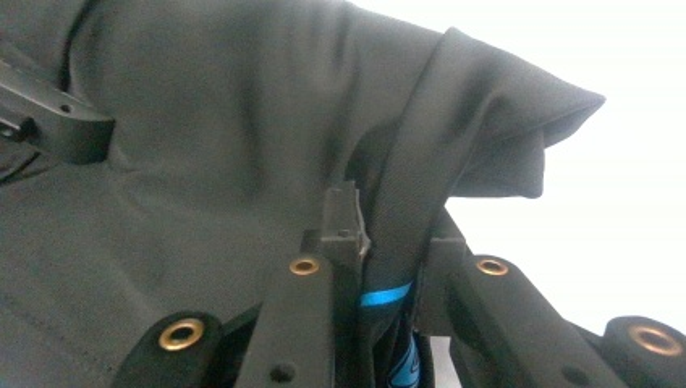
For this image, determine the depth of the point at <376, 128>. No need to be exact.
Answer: approximately 123 mm
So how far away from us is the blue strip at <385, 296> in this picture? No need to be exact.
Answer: approximately 84 mm
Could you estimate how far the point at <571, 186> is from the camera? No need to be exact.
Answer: approximately 176 mm
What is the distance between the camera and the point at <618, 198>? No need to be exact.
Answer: approximately 172 mm
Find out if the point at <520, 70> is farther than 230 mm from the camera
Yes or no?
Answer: no
